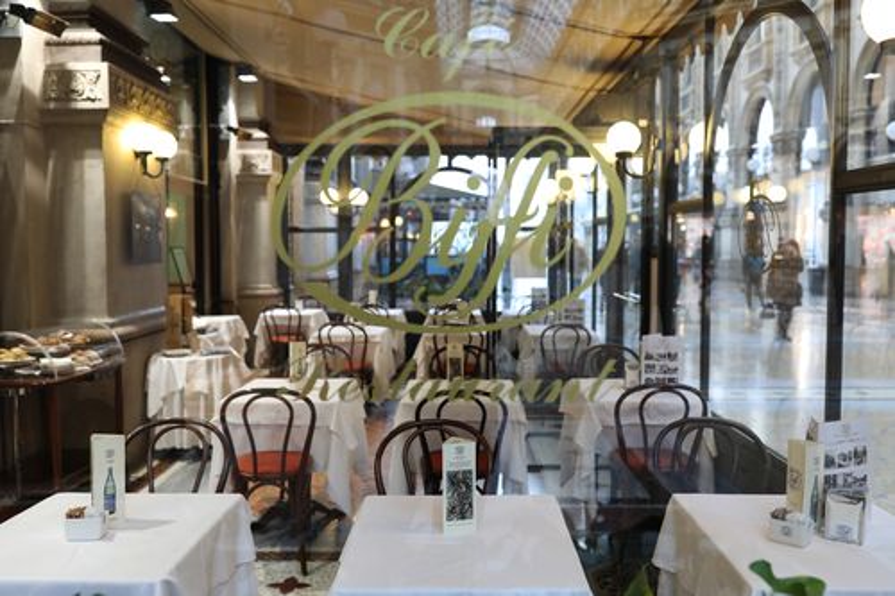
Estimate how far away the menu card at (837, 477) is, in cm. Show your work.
Edges: (812, 419), (821, 529)
True size ≈ 33.0 cm
Size in the image = √((821 - 812)² + (529 - 419)²) = 110 px
Focal length ≈ 820 px
Distance = focal length × true size / size in the image = 820 × 33.0 / 110 = 246.0 cm
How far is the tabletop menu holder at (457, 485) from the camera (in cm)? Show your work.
Edges: (458, 437), (458, 533)
True size ≈ 28.0 cm
Size in the image = 533 - 437 = 96 px
Distance = focal length × true size / size in the image = 820 × 28.0 / 96 = 239.2 cm
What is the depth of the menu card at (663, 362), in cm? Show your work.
Edges: (659, 333), (659, 383)
True size ≈ 25.9 cm
Size in the image = 383 - 333 = 50 px
Distance = focal length × true size / size in the image = 820 × 25.9 / 50 = 424.8 cm
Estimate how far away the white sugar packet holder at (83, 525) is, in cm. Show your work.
Edges: (64, 523), (106, 523)
True size ≈ 12.0 cm
Size in the image = 106 - 64 = 42 px
Distance = focal length × true size / size in the image = 820 × 12.0 / 42 = 234.3 cm
